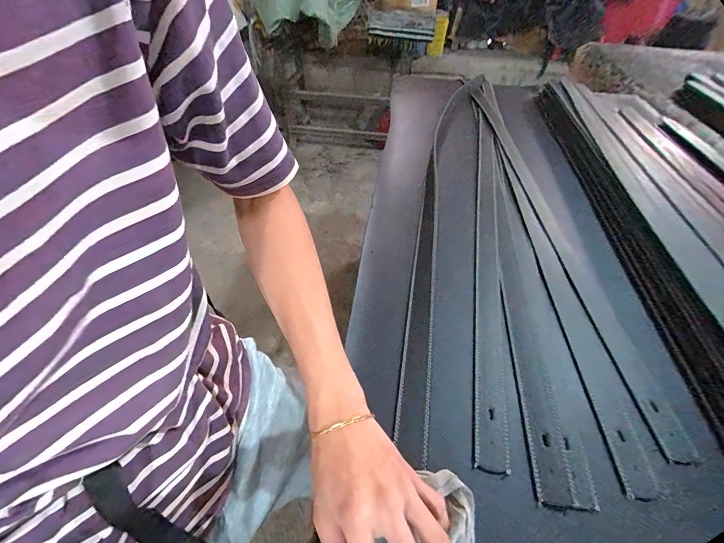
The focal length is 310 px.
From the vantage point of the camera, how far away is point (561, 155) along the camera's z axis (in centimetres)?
72.2

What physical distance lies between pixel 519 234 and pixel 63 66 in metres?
0.56

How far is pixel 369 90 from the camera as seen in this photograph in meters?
2.42

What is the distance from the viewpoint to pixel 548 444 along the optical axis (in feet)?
1.00

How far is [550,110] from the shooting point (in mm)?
919

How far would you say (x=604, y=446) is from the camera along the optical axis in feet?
1.00

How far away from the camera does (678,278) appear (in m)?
0.41

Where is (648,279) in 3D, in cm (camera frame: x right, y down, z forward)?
(40.5, 1.2, 44.5)

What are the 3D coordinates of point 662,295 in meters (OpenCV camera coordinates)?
(0.397, 0.032, 0.416)

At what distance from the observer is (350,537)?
216 mm

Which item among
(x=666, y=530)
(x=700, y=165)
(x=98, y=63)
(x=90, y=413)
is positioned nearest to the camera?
(x=98, y=63)

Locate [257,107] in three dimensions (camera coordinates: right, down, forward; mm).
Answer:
(-88, -139, 266)

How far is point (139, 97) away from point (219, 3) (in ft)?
0.33

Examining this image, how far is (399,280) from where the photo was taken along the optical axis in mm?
453

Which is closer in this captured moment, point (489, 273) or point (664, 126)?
point (489, 273)

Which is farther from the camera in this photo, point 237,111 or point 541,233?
point 541,233

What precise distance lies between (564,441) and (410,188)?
47.0 cm

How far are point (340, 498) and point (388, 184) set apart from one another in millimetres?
511

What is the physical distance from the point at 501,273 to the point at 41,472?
0.51 m

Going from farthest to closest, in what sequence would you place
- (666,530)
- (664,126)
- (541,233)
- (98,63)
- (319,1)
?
(319,1) > (664,126) > (541,233) > (666,530) > (98,63)

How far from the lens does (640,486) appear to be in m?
0.29

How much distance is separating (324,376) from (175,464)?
0.17 metres

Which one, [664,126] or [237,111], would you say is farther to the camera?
[664,126]
